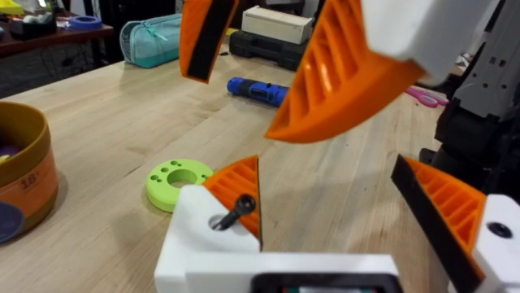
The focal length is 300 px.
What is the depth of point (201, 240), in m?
0.137
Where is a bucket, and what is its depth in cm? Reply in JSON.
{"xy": [23, 176], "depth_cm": 25.8}
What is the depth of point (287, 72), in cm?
78.9
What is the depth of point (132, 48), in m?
0.649
